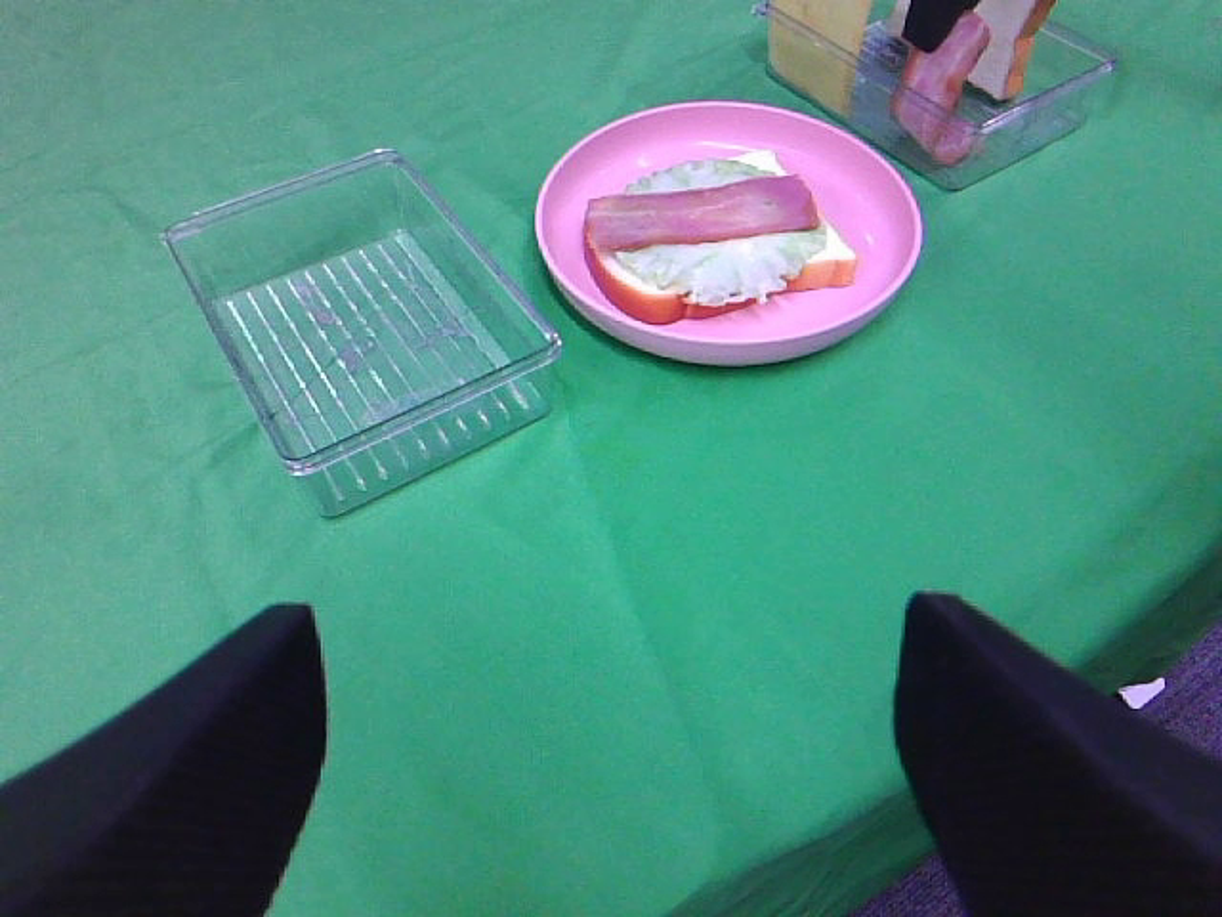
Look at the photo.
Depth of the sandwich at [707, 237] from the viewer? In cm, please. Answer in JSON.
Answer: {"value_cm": 50.7}
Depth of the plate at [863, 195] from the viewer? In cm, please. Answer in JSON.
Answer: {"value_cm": 54.9}
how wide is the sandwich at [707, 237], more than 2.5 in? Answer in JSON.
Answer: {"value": true}
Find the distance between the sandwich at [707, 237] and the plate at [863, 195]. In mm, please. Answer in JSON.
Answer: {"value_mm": 108}
